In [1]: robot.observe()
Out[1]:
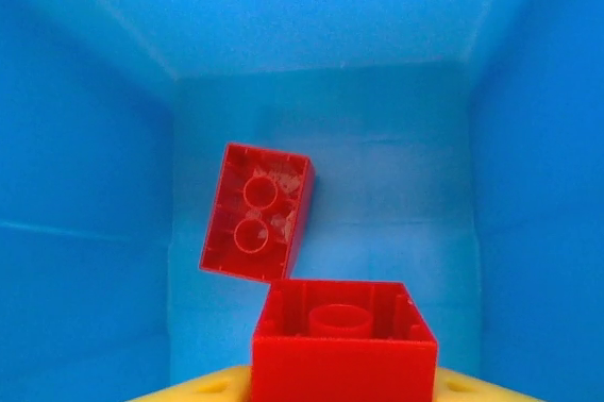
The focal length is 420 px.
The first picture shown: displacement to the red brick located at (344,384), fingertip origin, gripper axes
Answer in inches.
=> right by 0.1 in, up by 0.7 in and back by 0.7 in
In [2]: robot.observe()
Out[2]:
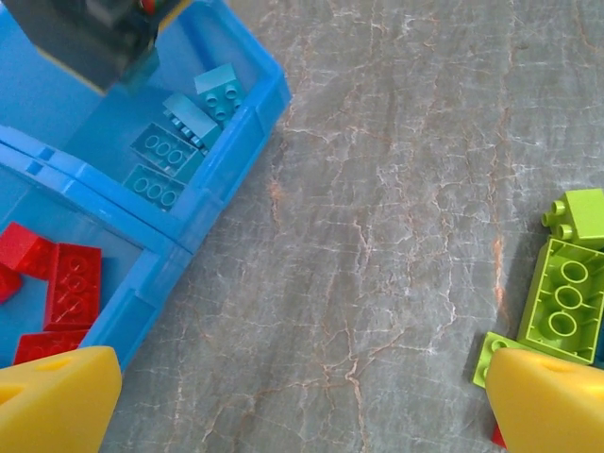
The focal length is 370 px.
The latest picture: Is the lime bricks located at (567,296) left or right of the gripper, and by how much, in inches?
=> right by 5.9 in
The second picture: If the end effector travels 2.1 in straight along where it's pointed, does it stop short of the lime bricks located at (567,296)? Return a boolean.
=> true
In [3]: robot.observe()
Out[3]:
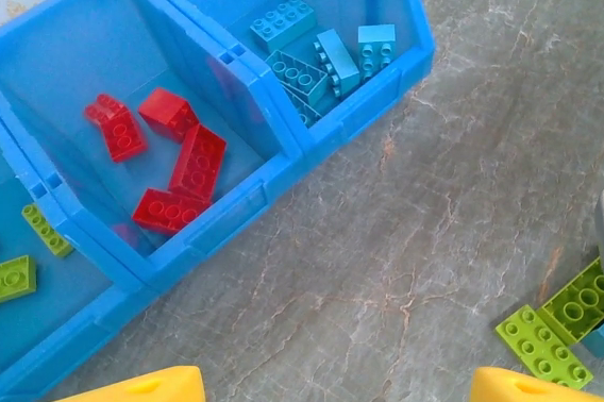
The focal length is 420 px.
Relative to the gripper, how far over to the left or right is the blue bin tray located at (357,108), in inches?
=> right by 0.7 in
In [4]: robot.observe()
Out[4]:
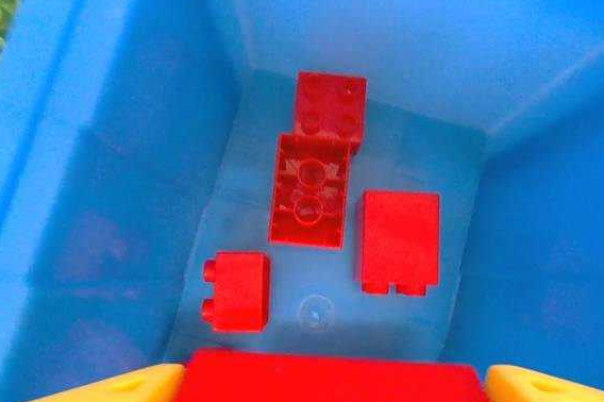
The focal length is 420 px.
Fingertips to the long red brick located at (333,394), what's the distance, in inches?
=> 0.4 in
